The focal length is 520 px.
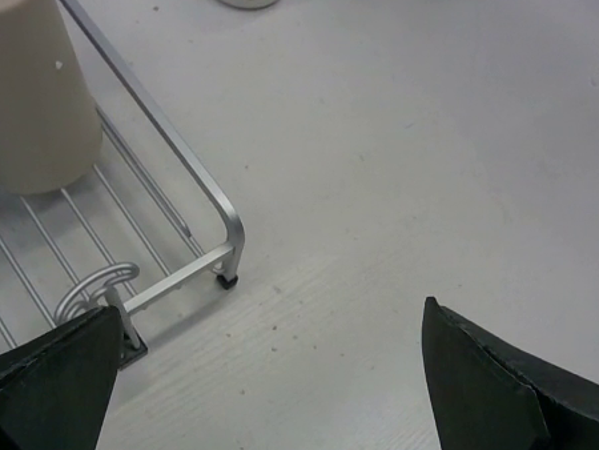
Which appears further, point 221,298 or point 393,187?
point 393,187

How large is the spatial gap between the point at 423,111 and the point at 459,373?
1.344ft

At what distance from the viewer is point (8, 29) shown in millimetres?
231

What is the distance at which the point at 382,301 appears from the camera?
395 millimetres

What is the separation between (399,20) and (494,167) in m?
0.183

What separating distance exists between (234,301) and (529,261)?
0.828ft

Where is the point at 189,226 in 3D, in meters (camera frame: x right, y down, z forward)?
(-0.082, 0.002, 0.388)

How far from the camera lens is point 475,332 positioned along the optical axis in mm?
116

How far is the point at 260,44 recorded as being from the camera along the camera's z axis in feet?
1.585

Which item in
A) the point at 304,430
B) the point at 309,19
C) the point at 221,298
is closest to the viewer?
the point at 304,430

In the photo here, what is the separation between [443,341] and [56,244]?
30.4cm

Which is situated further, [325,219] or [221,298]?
[325,219]

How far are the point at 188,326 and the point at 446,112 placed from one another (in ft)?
1.024

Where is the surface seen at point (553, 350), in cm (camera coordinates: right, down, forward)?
(20.1, 10.0, 40.7)

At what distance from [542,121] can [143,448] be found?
0.462 meters

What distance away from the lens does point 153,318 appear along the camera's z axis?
352 millimetres

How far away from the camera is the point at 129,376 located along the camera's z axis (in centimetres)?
33.2

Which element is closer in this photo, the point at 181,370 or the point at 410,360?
the point at 181,370

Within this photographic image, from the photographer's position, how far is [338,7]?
0.527 meters

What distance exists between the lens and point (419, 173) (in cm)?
45.6

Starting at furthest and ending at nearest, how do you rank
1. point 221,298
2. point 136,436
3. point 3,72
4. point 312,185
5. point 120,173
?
point 312,185
point 120,173
point 221,298
point 136,436
point 3,72

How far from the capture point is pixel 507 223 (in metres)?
0.453

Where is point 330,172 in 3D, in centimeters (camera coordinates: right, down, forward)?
(2.6, -4.3, 43.7)
